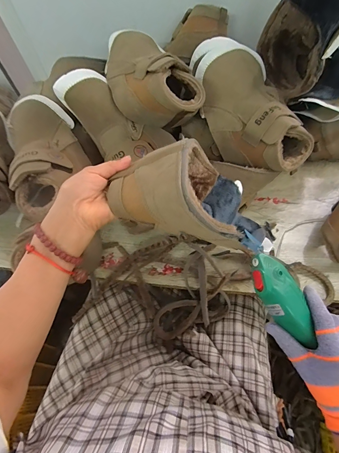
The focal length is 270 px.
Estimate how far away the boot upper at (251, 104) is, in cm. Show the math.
Edge pixels: (205, 39), (292, 172)
True size ≈ 30.7 cm
Size in pixels = sqrt((292 - 205)^2 + (172 - 39)^2) = 159 px
Depth = focal length * true size / size in pixels = 270 * 30.7 / 159 = 52.1 cm
